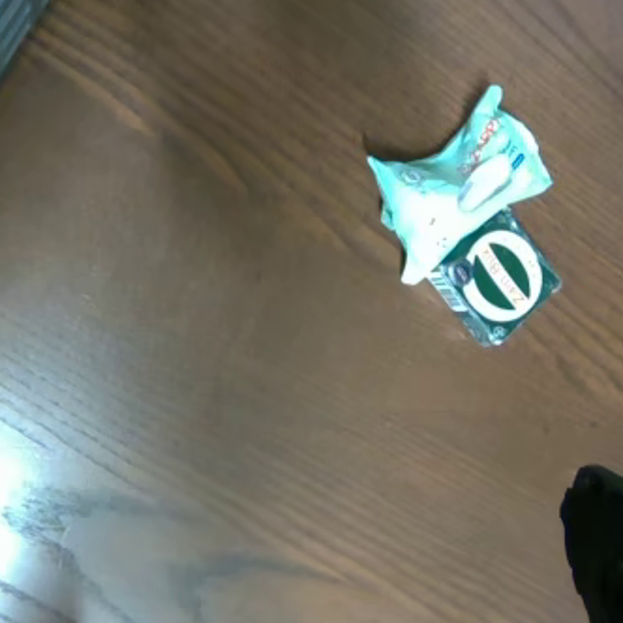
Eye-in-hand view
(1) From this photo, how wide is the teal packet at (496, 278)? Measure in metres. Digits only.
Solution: 0.067
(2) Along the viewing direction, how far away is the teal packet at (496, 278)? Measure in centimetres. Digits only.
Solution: 37.5
